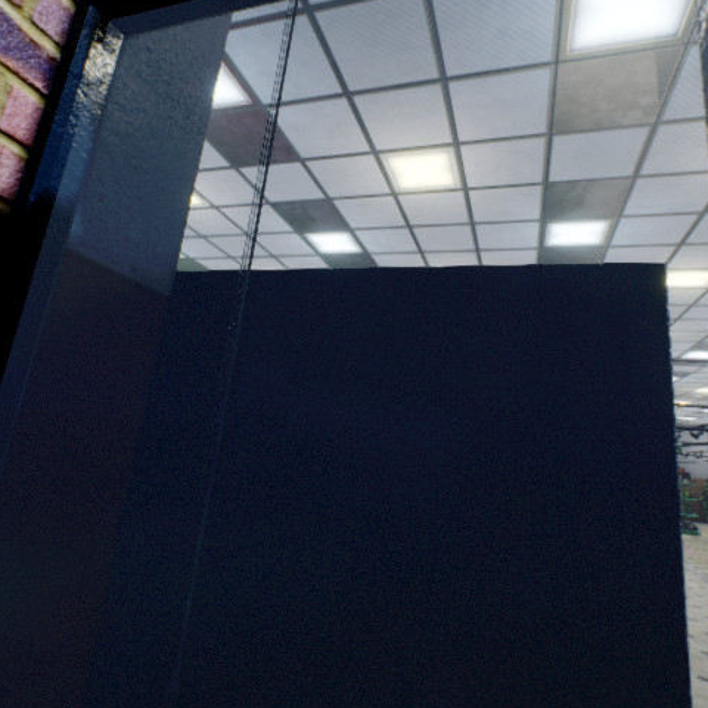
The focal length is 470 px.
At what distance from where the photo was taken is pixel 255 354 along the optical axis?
1.11 metres

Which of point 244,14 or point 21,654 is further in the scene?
point 244,14

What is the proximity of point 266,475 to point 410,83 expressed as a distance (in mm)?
3993

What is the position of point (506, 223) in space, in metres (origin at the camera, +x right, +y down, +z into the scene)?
(2.05, -1.77, 6.23)

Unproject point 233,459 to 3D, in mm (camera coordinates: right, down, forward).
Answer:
(-267, 231, 1071)

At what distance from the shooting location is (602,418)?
85 cm

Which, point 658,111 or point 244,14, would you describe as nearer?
point 244,14

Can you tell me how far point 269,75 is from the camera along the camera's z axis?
4066 mm

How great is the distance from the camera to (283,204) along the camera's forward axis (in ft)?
21.0

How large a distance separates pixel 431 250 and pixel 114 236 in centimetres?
668

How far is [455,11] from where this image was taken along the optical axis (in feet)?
10.6

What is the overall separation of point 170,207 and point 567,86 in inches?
155

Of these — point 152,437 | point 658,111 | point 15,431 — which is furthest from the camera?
point 658,111

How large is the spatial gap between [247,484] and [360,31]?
3725mm

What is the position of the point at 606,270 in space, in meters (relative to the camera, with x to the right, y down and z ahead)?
(0.49, -0.16, 0.90)

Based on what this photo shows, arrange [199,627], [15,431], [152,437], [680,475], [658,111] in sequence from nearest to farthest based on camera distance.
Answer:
[15,431] → [199,627] → [152,437] → [658,111] → [680,475]

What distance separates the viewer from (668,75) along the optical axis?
359cm

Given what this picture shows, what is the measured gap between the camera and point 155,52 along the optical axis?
1120mm

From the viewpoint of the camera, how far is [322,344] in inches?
41.8

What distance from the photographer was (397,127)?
15.0 feet

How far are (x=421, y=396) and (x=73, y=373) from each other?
715 mm

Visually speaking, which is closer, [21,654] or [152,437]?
[21,654]

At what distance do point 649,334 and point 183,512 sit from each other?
3.35ft
